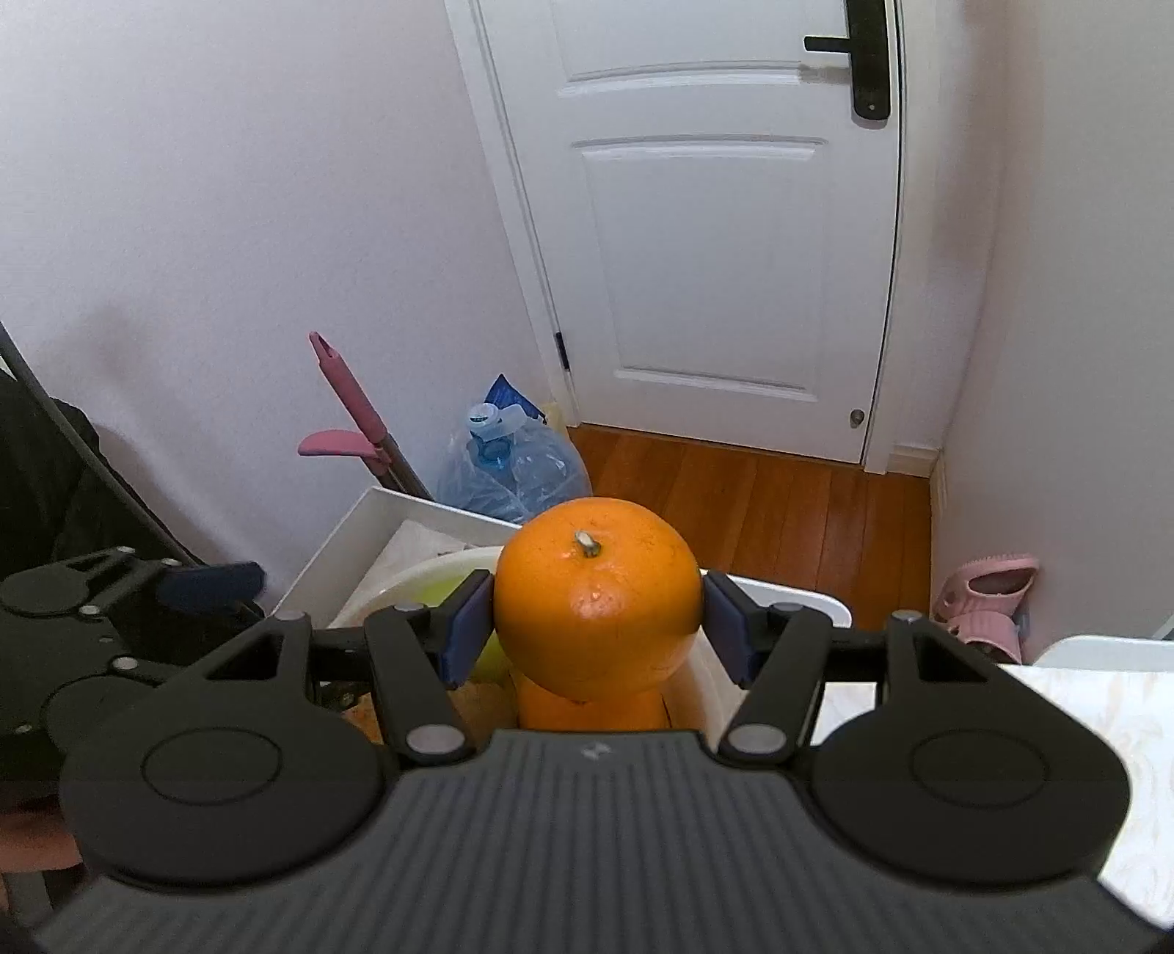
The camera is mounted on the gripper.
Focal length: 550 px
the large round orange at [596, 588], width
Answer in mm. approximately 48mm
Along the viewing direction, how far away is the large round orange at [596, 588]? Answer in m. approximately 0.114m
